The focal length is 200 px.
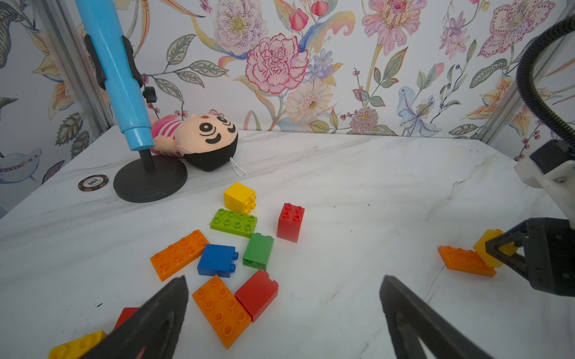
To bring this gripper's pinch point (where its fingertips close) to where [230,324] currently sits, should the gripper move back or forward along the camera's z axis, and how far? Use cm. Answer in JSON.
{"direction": "forward", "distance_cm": 10.7}

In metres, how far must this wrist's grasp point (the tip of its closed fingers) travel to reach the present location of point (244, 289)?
0.154

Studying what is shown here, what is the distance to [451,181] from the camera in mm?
466

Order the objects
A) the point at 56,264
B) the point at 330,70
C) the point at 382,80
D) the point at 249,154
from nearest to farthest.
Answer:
the point at 56,264, the point at 249,154, the point at 330,70, the point at 382,80

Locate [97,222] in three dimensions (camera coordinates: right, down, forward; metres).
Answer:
(-0.266, 0.063, 0.286)

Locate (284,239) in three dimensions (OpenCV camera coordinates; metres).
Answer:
(-0.001, 0.089, 0.298)

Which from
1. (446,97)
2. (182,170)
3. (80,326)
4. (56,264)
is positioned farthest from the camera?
(446,97)

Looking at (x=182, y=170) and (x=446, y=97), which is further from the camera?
(x=446, y=97)

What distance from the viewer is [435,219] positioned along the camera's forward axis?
0.364 meters

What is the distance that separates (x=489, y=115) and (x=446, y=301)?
0.745 meters

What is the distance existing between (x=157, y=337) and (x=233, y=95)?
52.4 centimetres

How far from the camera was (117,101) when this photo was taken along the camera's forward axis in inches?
8.74

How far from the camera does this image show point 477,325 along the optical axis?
234 millimetres

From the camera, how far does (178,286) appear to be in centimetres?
8.9

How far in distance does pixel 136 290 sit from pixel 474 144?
90.6cm

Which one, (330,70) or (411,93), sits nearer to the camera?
(330,70)

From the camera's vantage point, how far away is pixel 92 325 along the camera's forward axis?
19.8cm

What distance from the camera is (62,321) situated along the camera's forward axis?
7.79 inches

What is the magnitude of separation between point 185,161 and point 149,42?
26.9 centimetres

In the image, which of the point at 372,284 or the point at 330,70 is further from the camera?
the point at 330,70

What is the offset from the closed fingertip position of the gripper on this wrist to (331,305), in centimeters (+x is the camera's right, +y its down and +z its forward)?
(5.4, 9.3, 13.9)

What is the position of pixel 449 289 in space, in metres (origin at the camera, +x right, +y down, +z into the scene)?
(0.217, 0.141, 0.265)

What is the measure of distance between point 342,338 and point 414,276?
135 millimetres

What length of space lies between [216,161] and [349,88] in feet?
1.371

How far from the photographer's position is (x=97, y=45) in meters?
0.216

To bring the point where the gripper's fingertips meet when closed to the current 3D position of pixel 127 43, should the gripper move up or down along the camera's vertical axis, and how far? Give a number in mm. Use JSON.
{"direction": "up", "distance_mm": 193}

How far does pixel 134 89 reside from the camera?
0.231 metres
